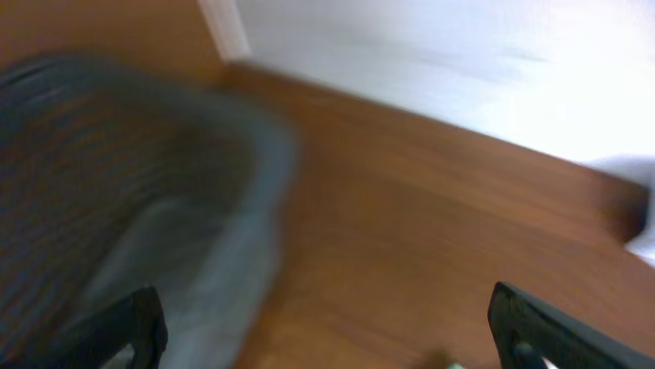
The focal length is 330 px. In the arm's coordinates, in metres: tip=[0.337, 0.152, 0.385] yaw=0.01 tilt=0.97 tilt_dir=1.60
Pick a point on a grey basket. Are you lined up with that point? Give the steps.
Grey basket: pixel (137, 154)
Spot straight below the gripper: (335, 356)
Gap right in the picture ≈ -0.269 m
Gap up in the picture ≈ 0.238 m
Picture right, in the arm's axes = (cos(yaw), sin(yaw)) = (cos(0.01), sin(0.01)) = (1.000, 0.010)
Picture up, in the arm's axes = (-sin(yaw), cos(yaw)) = (-0.010, 1.000)
Move = gap right × picture right + gap up × picture up = -0.269 × (1.000, 0.010) + 0.238 × (-0.010, 1.000) = (-0.271, 0.235) m
Target = tip + move = (0.337, 0.152) + (-0.271, 0.235) = (0.066, 0.387) m
Length of the move = √((-0.271)² + 0.235²) = 0.359 m
Lined up (within 0.02 m)? 0.359 ≥ 0.02, so no
